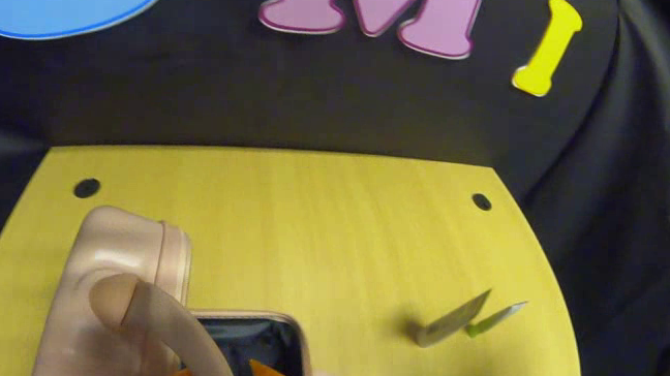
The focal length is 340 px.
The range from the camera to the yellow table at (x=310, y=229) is 522 millimetres.
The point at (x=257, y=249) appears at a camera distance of 467 millimetres.
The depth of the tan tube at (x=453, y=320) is 376 millimetres.
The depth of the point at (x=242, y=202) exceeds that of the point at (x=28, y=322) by 266 millimetres.
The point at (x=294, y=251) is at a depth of 484 millimetres.
